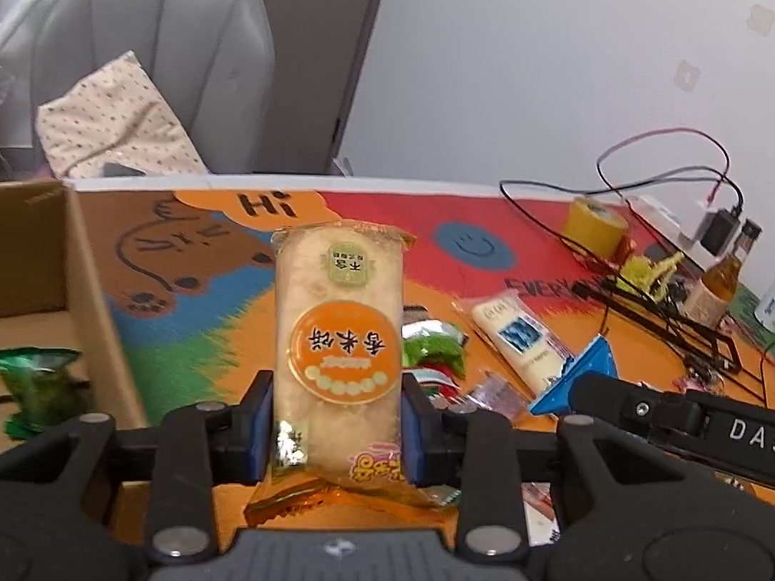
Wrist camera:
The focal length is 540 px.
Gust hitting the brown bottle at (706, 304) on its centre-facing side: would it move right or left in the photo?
Right
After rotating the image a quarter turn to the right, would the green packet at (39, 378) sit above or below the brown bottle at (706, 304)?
Above
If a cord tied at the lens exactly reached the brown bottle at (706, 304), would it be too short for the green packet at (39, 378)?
No
